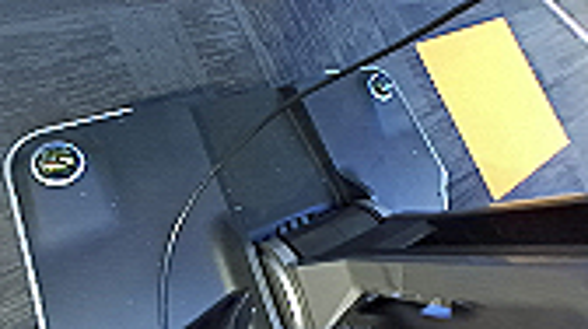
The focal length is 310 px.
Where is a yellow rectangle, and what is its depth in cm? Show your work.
Location: (481, 71)
Opposite edges: (460, 33), (531, 170)
Size in the image = √((531 - 460)² + (170 - 33)²) = 154 px
Actual size ≈ 65.2 cm
Distance = focal length · actual size / size in the image = 310 · 65.2 / 154 = 131.2 cm
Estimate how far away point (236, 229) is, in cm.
43.0
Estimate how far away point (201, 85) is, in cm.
75.0
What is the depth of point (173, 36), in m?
0.742
